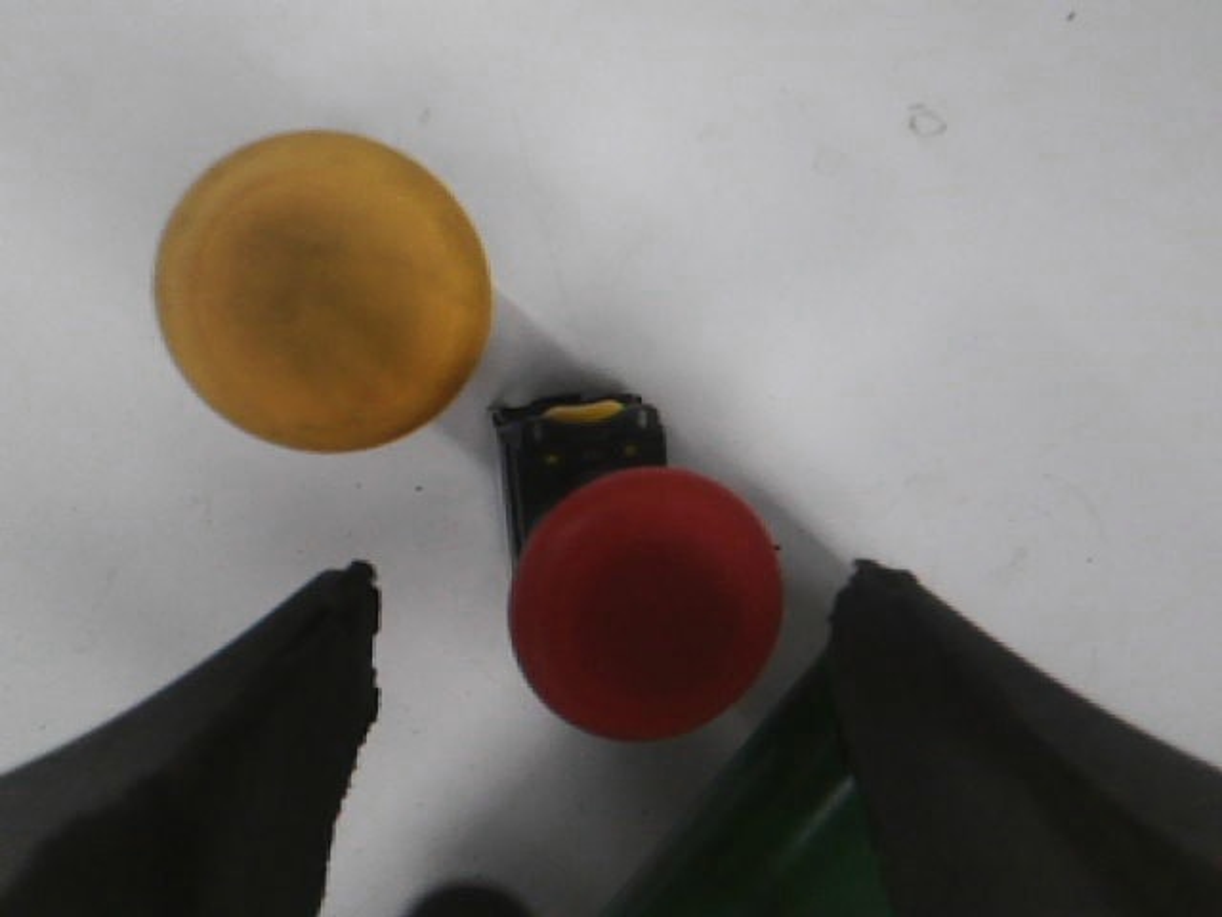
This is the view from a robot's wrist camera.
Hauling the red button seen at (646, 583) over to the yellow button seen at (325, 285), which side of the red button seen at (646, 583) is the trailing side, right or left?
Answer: Right.
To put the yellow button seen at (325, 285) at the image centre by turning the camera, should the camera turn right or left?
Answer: Left.
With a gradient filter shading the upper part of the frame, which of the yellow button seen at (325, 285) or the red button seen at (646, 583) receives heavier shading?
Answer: The yellow button.
